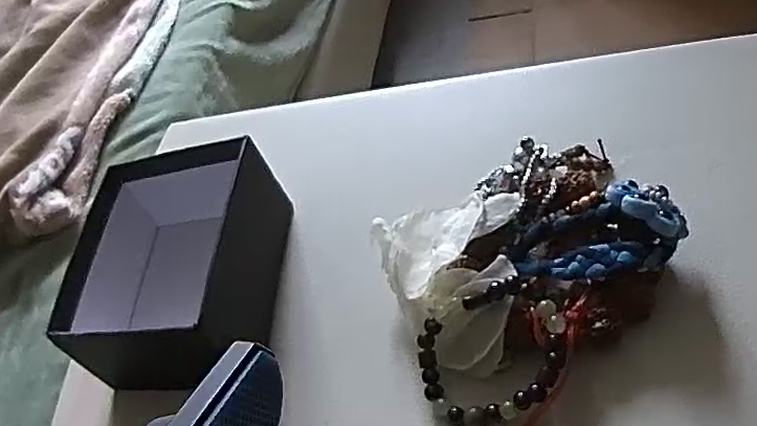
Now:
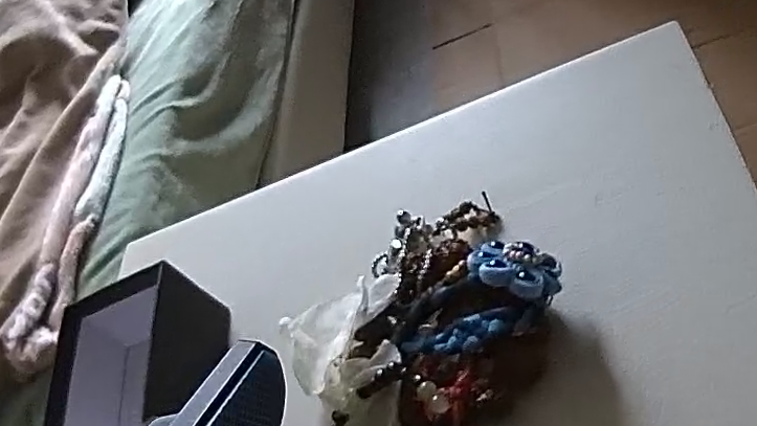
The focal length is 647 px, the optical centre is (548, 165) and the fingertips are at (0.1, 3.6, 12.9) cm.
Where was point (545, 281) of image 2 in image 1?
[680, 224]
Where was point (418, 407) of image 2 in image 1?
[526, 326]
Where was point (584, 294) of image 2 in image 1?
[694, 249]
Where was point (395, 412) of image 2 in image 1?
[502, 327]
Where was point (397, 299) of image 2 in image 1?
[516, 218]
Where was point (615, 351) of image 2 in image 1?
[723, 304]
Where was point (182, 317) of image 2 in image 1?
[252, 200]
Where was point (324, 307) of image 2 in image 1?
[421, 216]
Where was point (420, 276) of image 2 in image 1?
[544, 201]
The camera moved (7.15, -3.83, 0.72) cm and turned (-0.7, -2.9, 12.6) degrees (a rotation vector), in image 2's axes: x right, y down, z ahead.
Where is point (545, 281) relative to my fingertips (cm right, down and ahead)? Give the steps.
Match in image 1: (680, 224)
Lens distortion: small
With the camera's turn undone = (680, 224) rotated by (0.7, 2.9, -12.6) degrees = (723, 183)
Disparity in x = 723 − 545 = 178 px
Pixels from centre = 723 − 548 = 175 px
Depth = (focal length × move right − pixels from centre × move ahead) / disparity = (647 × 7.15 − 175 × 0.72) / 178 = (4626.05 − 126) / 178 = 4500.05 / 178 = 25.3 cm
Right of the camera = (x − centre x) × depth / focal length = (545 − 548) × 25.3 / 647 = -0.1 cm
Down from the camera = (y − centre y) × depth / focal length = (281 − 165) × 25.3 / 647 = 4.5 cm
From the fingertips = (right, down, depth) − fingertips = (-0.1, 4.5, 25.3) − (0.1, 3.6, 12.9) = (-0.2, 0.9, 12.4) cm
Is that point where the fingertips would close? no
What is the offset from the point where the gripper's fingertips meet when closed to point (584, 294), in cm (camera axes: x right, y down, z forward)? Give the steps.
Match in image 1: (694, 249)
Lens distortion: small
With the camera's turn undone = (694, 249) rotated by (0.7, 2.9, -12.6) degrees = (743, 204)
Disparity in x = 743 − 584 = 159 px
Pixels from centre = 743 − 548 = 195 px
Depth = (focal length × move right − pixels from centre × move ahead) / disparity = (647 × 7.15 − 195 × 0.72) / 159 = (4626.05 − 140.4) / 159 = 4485.65 / 159 = 28.2 cm
Right of the camera = (x − centre x) × depth / focal length = (584 − 548) × 28.2 / 647 = 1.6 cm
Down from the camera = (y − centre y) × depth / focal length = (294 − 165) × 28.2 / 647 = 5.6 cm
From the fingertips = (right, down, depth) − fingertips = (1.6, 5.6, 28.2) − (0.1, 3.6, 12.9) = (1.5, 2.0, 15.3) cm
Is that point where the fingertips would close? no
